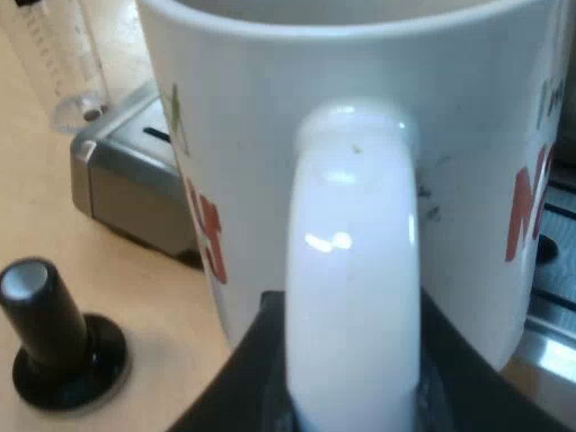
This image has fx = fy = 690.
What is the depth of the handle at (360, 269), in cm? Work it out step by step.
Physical size: about 1.7 cm
Opposite edges: (288, 269), (418, 269)
Size in the image = 418 - 288 = 130 px
Depth = focal length * physical size / size in the image = 690 * 1.7 / 130 = 9.0 cm
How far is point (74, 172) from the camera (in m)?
0.36
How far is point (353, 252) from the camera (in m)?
0.09
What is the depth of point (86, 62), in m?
0.43
